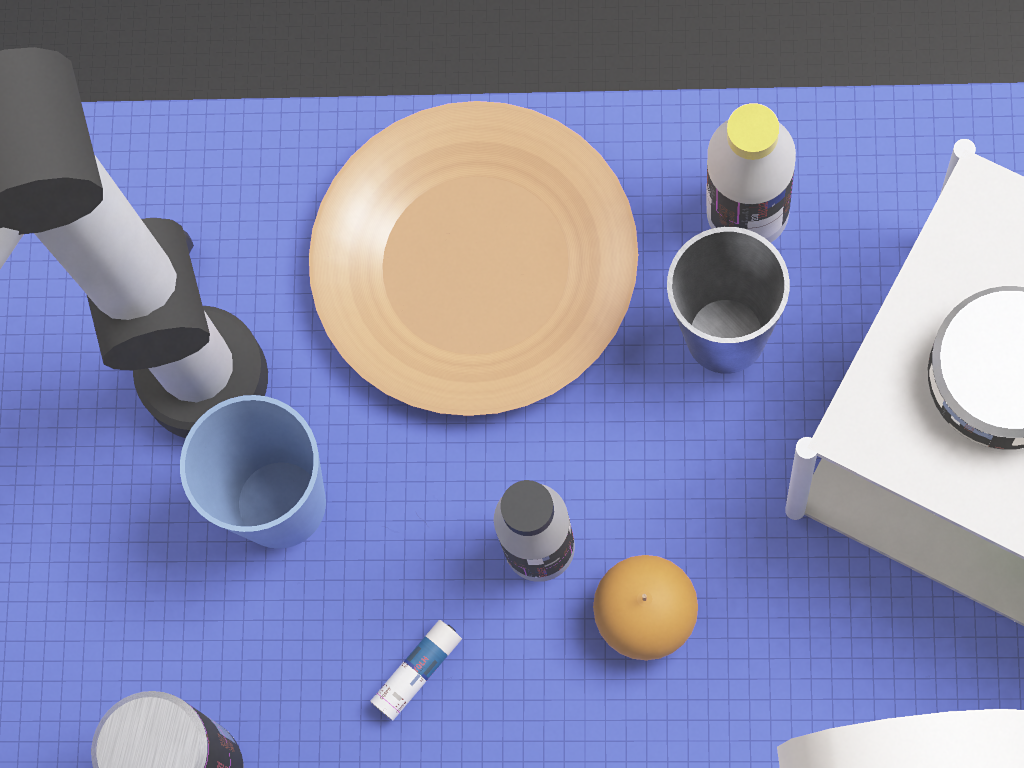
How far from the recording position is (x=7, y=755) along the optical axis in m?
1.472

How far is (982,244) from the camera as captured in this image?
134.4 cm

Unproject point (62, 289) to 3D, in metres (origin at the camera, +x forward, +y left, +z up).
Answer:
(1.549, 0.290, 0.061)

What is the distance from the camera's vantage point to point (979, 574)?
1.451m

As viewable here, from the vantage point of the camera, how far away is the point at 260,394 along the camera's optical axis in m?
1.505

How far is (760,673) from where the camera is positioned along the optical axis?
145.1 cm

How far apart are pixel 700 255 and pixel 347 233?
0.777 feet

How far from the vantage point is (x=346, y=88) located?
2.298 metres

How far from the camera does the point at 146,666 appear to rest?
148.0cm

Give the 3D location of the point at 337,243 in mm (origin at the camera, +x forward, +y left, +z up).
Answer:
(1526, 111, 89)

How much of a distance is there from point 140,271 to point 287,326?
0.273 meters

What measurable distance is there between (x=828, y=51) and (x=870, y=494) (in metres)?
0.892

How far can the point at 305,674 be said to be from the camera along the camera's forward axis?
1471mm

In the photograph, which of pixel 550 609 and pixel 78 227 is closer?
pixel 78 227

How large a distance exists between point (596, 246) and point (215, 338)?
9.89 inches

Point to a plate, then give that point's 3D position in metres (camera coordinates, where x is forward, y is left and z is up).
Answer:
(473,258), at (1.530, 0.024, 0.080)

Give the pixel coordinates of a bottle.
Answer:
(534,531)

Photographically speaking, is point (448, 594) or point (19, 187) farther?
point (448, 594)

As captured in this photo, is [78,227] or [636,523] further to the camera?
[636,523]
